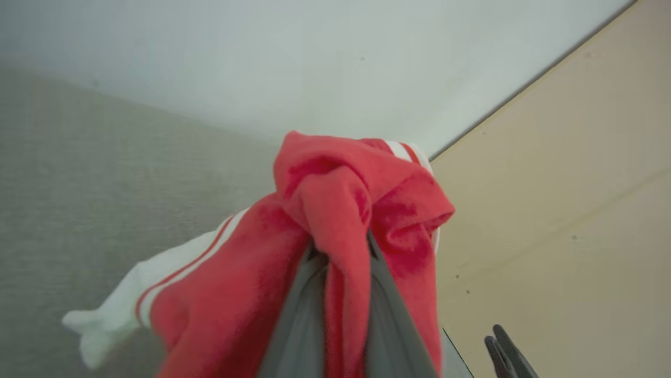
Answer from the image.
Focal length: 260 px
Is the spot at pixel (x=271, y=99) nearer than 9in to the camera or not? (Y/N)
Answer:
N
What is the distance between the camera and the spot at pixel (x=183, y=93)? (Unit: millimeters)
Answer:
431mm.
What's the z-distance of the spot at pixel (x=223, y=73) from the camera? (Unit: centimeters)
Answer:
The spot at pixel (x=223, y=73) sits about 44.1cm away.
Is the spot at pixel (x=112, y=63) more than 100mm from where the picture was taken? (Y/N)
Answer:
Y
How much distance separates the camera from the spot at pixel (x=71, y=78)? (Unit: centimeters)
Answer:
Maybe 33.0cm.
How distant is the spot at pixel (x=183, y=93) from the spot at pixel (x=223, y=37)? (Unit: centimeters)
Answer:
Approximately 11.6cm.
